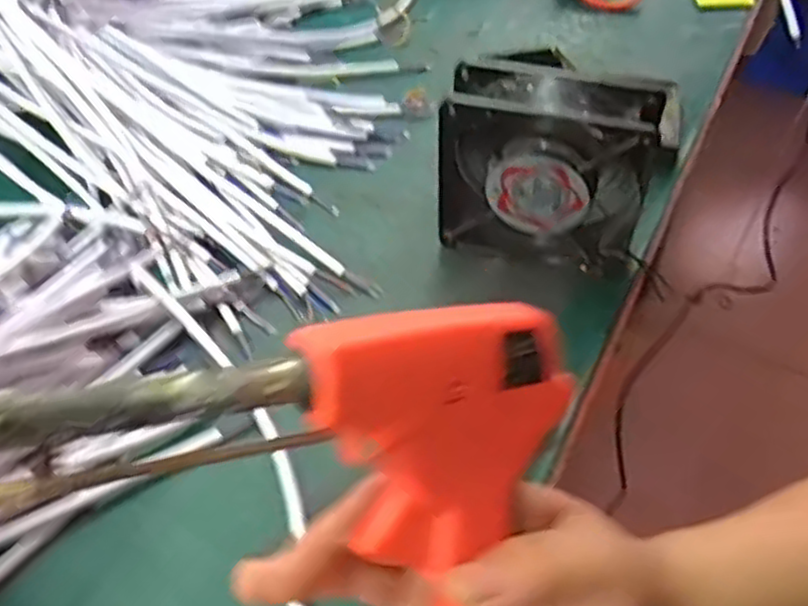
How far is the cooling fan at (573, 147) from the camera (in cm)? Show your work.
Edge pixels: (438, 156), (677, 156)
Real size ≈ 14.4 cm
Size in pixels = 677 - 438 = 239 px
Focal length ≈ 750 px
Depth = focal length × real size / size in pixels = 750 × 14.4 / 239 = 45.2 cm
